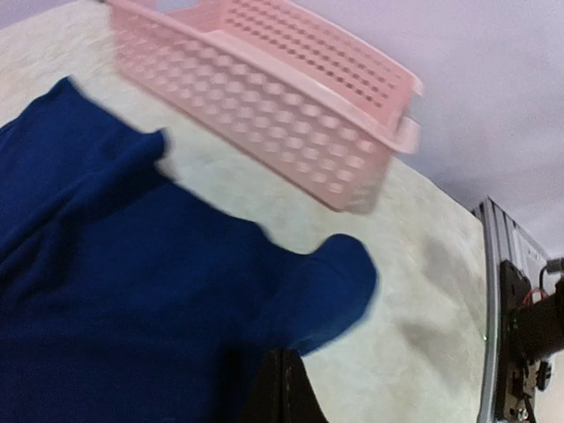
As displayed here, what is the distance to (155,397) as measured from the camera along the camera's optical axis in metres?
0.125

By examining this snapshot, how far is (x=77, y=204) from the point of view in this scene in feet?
0.488

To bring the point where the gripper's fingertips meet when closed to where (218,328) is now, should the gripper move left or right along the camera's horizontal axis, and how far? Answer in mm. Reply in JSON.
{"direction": "left", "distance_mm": 35}

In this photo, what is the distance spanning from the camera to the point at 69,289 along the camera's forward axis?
0.138 m

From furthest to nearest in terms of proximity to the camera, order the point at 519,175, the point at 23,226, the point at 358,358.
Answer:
the point at 519,175
the point at 358,358
the point at 23,226

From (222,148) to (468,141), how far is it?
323 millimetres

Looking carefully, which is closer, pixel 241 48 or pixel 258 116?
pixel 258 116

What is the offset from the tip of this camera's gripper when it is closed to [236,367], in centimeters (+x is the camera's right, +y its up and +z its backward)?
(-2.4, -3.6, -5.7)

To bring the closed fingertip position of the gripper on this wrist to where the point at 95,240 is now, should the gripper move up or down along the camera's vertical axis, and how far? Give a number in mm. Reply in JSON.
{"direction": "up", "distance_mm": 32}

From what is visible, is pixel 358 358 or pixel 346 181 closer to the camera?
pixel 358 358

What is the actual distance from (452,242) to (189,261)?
0.267 m

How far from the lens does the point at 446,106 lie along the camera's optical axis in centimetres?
33.1

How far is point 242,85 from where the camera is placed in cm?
20.5

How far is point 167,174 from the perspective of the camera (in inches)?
8.30

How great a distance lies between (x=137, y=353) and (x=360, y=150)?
0.608 ft

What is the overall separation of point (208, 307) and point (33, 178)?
0.155 metres

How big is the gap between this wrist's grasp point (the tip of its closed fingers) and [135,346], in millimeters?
91

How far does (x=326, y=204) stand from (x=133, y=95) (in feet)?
0.669

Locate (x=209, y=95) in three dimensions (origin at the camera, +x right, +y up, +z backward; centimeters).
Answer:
(-5.6, 8.9, -22.4)

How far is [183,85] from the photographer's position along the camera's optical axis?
229mm

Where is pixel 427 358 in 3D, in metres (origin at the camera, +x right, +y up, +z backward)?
(0.116, -0.119, -0.196)

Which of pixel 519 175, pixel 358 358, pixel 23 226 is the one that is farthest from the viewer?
pixel 519 175

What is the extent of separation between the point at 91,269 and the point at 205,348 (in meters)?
0.081

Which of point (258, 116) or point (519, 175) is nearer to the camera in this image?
point (258, 116)

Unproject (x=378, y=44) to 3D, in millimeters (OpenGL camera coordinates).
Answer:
(123, 202, -322)

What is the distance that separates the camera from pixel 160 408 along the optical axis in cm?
12.3

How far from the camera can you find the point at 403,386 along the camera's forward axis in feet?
0.579
